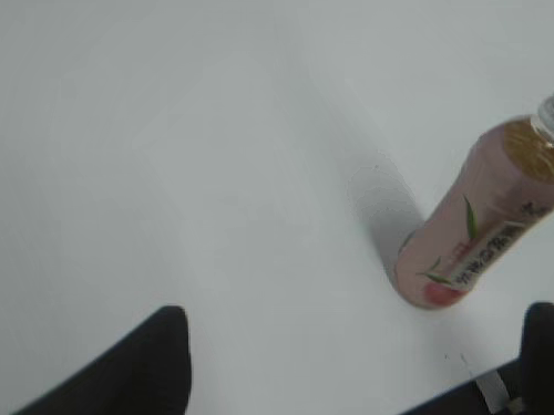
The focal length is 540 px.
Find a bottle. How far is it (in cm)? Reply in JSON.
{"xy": [517, 174], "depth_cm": 31.0}
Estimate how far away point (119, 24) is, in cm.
54.3
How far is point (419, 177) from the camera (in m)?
0.519
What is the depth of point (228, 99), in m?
0.519
